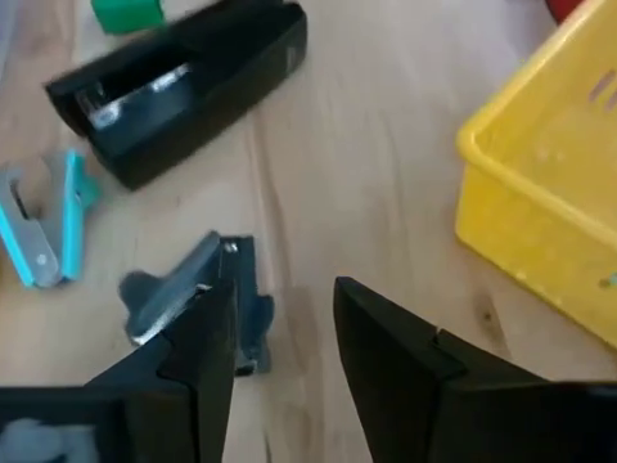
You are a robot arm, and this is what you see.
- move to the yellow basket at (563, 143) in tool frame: Right by 12.1 cm, up by 2.8 cm, forward by 8.3 cm
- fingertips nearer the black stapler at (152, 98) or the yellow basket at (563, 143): The black stapler
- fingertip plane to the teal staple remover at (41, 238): 5.7 cm
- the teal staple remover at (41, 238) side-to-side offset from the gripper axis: Left by 9.5 cm
